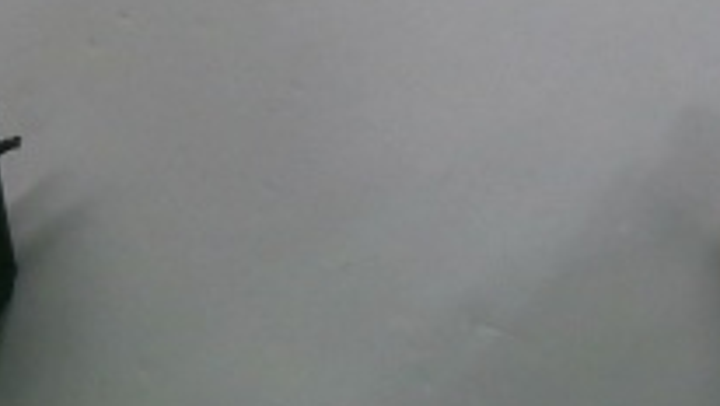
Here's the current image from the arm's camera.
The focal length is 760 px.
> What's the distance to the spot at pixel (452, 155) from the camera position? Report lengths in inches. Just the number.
4.1
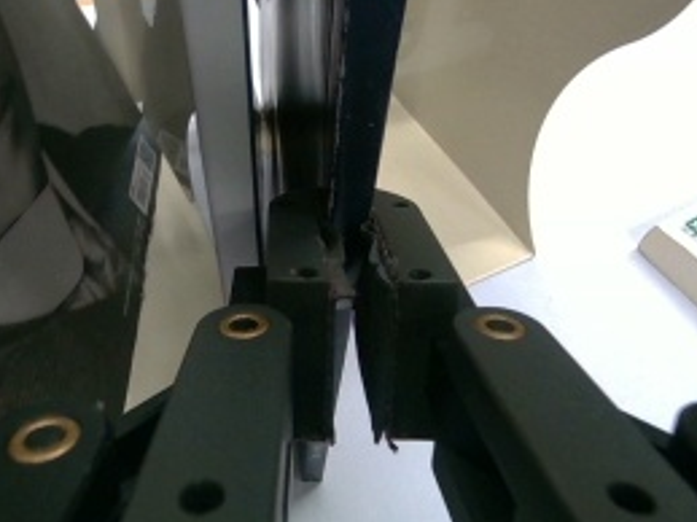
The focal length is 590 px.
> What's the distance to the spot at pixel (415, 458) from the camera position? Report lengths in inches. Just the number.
8.3
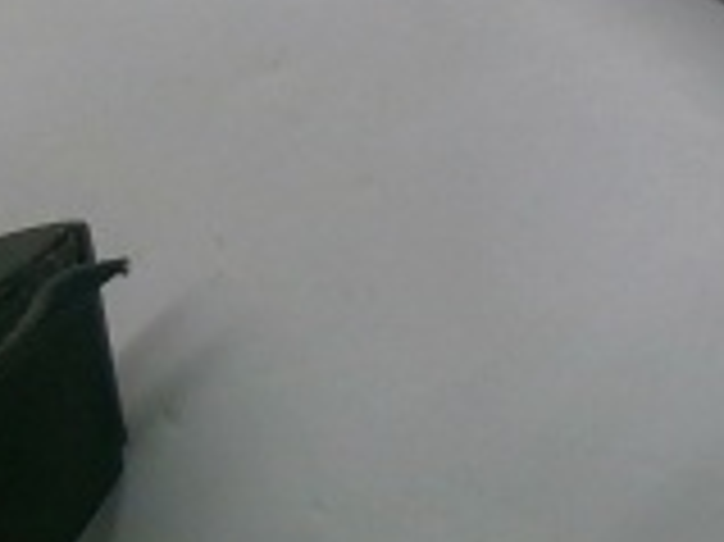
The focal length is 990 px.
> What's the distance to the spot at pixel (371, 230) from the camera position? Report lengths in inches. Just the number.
4.2
